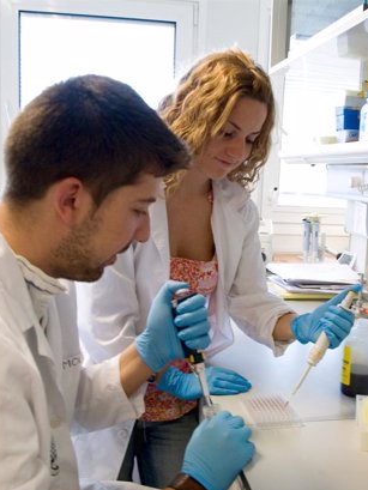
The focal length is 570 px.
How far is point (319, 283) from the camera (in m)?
2.086
